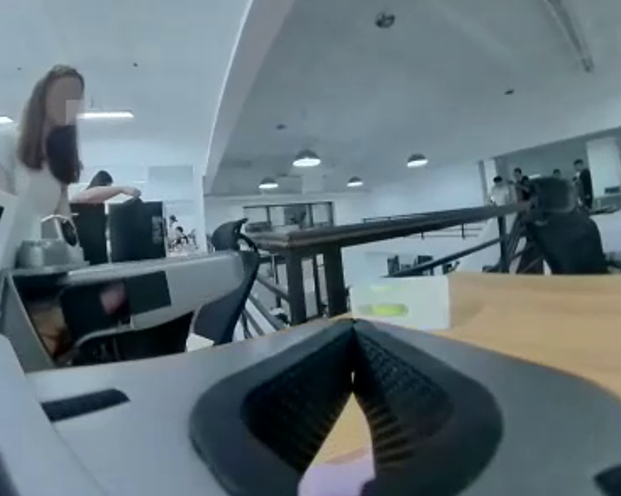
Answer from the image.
Q1. What's the camera's distance to the spot at (178, 11) in meters?
A1. 2.13

Q2. Along the viewing direction, how far away is the spot at (285, 87) in meters?
A2. 4.02

Q3. Give me the depth of the spot at (296, 82). In meters, please.
A3. 3.87

Q4. Depth of the spot at (285, 61) from the viewer in meters?
A4. 3.29

